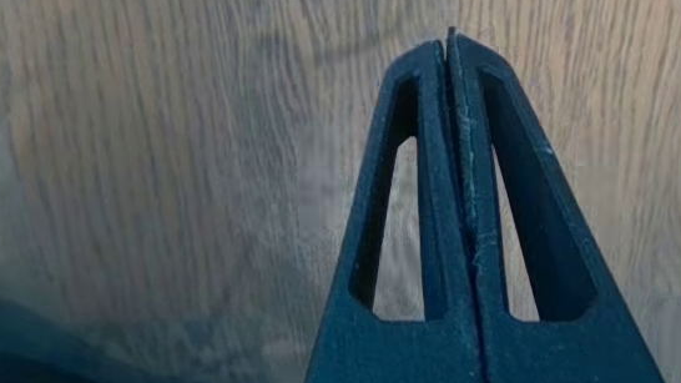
Operator: Estimate how far from the lens point 0,135 is. Round it.
Robot: 0.46 meters
Operator: Looking at this photo, what's the depth of point 112,150? Round it.
Robot: 0.46 meters
Operator: Could you estimate how far point 115,257 is from the camera? Round it.
Robot: 0.50 meters
